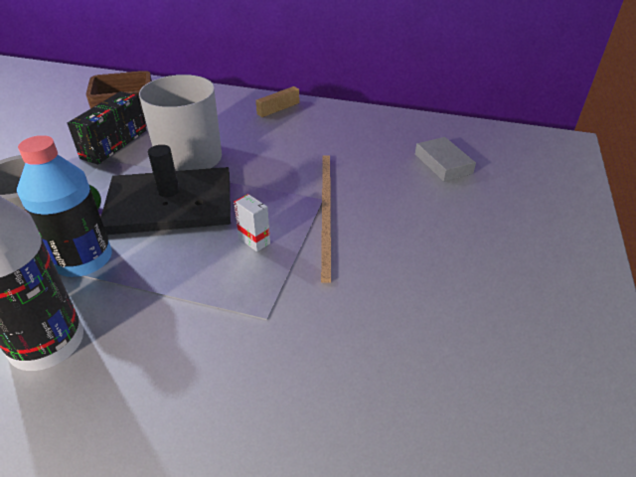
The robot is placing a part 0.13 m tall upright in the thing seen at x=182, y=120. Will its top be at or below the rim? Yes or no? No.
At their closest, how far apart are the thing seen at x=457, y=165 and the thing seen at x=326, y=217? 0.12 m.
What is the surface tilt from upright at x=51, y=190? 33 degrees.
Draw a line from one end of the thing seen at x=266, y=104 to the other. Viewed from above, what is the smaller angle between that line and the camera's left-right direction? 41 degrees.
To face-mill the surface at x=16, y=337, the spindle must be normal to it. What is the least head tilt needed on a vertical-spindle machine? 90 degrees.
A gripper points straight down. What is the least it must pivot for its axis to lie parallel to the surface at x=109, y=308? 90 degrees.
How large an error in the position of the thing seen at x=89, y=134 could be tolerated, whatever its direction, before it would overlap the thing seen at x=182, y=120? 0.06 m.
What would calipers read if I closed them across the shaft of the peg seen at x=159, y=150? 0.03 m.
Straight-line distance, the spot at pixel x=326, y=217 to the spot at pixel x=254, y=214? 0.11 m.
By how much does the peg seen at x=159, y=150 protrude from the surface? 0.06 m.
